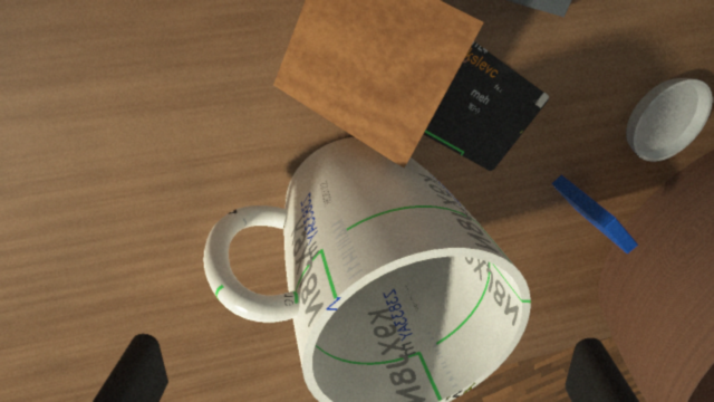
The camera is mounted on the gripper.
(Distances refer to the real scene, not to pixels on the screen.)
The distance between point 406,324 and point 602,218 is 129 millimeters.
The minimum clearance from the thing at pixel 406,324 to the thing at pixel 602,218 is 88 millimeters.
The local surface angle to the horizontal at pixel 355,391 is 90°.
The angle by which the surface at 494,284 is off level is 89°.
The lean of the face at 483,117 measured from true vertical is 90°.
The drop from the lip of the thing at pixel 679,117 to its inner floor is 7 millimeters.
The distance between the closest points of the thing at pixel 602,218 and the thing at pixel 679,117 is 42 millimeters.
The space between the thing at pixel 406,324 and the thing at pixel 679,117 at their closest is 137 millimeters.
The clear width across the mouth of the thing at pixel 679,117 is 51 millimeters.
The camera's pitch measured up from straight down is 36°.
